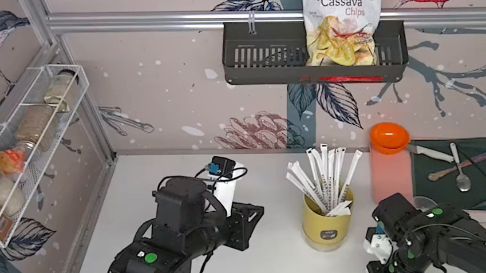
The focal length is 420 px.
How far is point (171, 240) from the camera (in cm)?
57.1
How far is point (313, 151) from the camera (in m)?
0.930
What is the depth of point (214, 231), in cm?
63.9
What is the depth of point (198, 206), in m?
0.579
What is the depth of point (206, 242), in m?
0.626
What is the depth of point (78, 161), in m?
1.135
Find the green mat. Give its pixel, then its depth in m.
(479, 177), 1.154 m
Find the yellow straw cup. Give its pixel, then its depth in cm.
(323, 233), 94.0 cm
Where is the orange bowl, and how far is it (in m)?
(386, 138), 1.204 m
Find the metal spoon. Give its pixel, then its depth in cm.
(463, 183), 114.6 cm
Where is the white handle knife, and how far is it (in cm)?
(419, 149), 121.8 cm
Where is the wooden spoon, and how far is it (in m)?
(433, 177), 1.159 m
